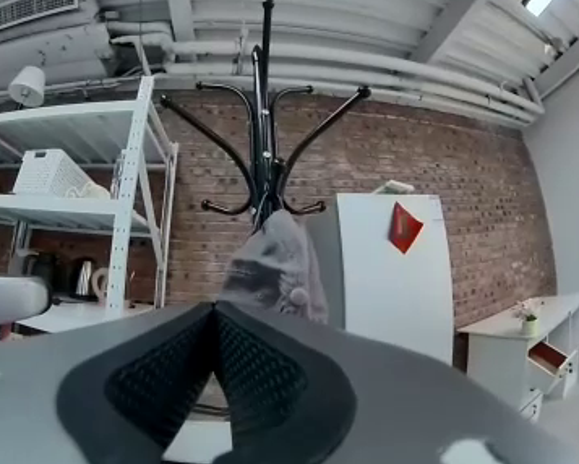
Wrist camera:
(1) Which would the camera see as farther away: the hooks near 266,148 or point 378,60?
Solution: point 378,60
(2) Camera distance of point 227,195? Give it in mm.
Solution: Estimated at 1435 millimeters.
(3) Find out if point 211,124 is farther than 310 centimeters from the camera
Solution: nope
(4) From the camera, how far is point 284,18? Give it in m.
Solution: Close to 1.340 meters.
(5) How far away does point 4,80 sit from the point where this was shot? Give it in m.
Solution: The depth is 0.800 meters.
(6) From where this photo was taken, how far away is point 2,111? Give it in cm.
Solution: 99.2 centimeters, roughly.
